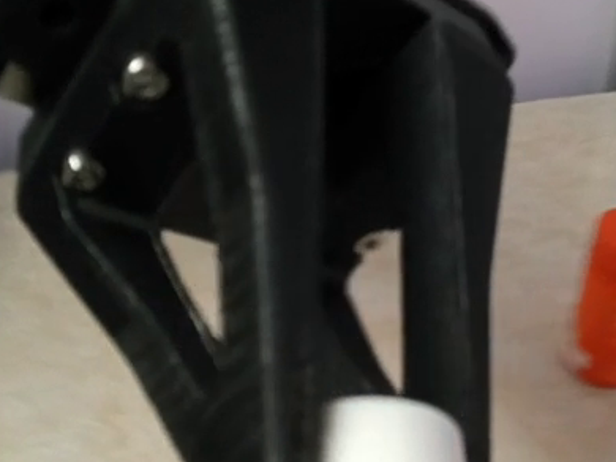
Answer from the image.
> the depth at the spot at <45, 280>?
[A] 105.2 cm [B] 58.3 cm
[B] 58.3 cm
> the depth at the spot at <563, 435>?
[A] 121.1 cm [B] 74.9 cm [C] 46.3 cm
[C] 46.3 cm
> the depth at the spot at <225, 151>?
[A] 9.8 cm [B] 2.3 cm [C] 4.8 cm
[A] 9.8 cm
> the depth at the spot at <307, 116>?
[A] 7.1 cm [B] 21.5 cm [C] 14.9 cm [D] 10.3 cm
[D] 10.3 cm
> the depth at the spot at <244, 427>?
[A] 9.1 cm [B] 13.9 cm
[A] 9.1 cm
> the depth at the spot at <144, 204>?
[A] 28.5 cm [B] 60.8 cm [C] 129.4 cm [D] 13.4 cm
[D] 13.4 cm
